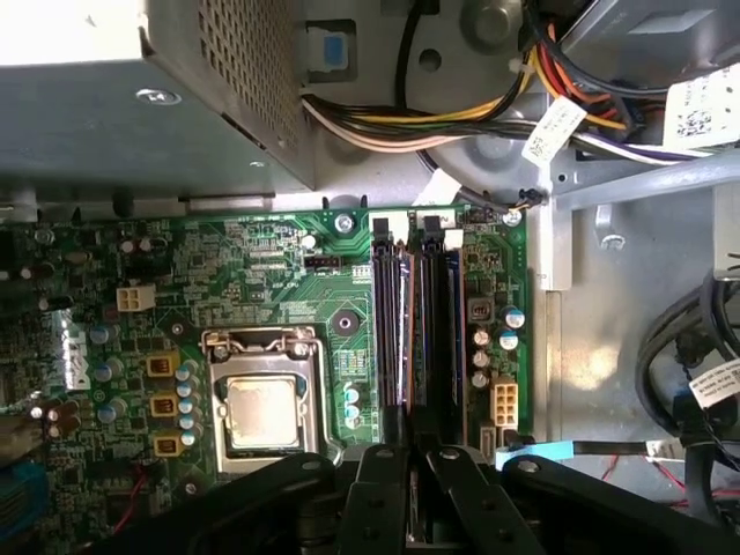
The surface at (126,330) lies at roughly 20 cm from the camera.
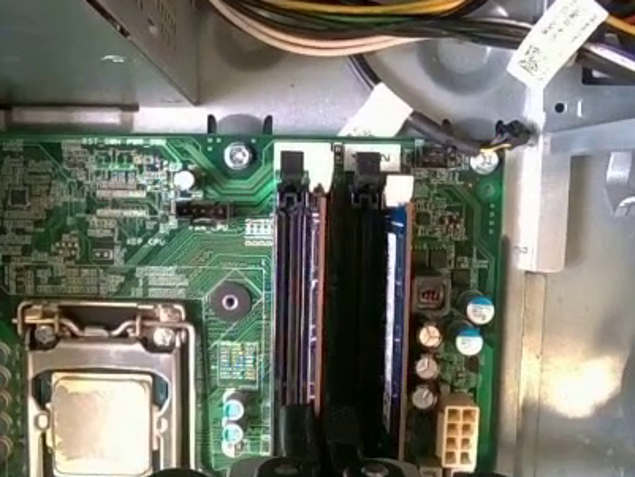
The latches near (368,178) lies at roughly 17 cm from the camera.
